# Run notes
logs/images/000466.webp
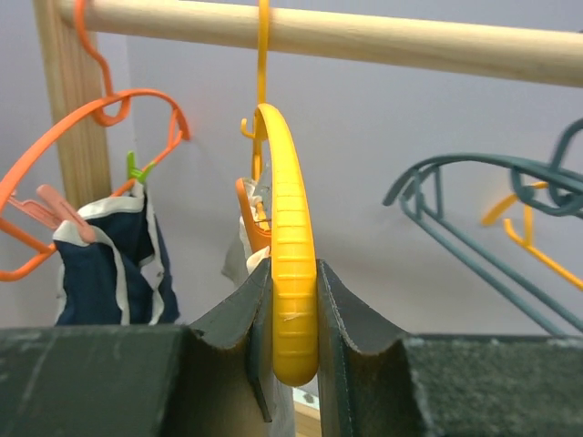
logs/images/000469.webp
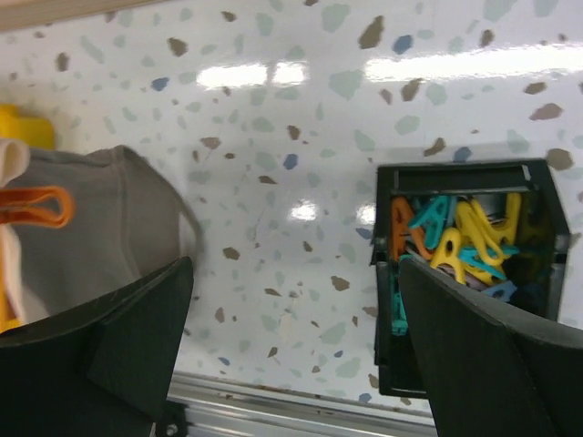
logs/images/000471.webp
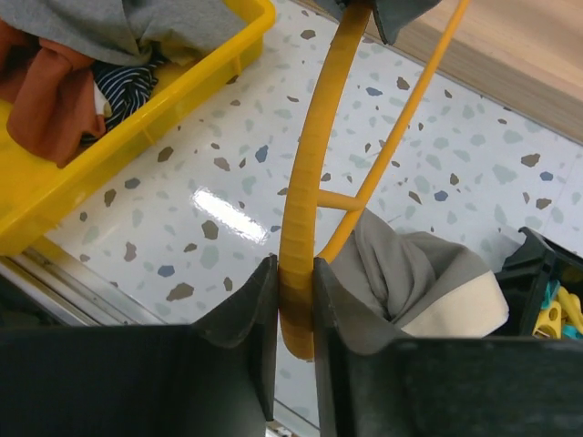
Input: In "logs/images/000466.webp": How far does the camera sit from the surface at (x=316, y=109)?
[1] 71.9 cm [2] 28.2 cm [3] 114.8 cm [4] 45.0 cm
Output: 4
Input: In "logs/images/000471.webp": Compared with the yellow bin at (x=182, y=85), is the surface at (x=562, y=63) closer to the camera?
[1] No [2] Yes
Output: 1
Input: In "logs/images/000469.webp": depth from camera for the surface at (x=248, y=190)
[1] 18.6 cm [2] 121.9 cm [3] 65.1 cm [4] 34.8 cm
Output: 4
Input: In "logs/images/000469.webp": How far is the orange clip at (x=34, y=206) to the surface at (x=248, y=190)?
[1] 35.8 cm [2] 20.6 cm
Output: 2
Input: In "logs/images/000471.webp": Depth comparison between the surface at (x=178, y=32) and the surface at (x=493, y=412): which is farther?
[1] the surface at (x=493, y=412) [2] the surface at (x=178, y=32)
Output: 2
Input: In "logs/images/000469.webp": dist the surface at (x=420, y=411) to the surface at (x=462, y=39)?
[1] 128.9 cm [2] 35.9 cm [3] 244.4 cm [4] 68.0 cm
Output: 2
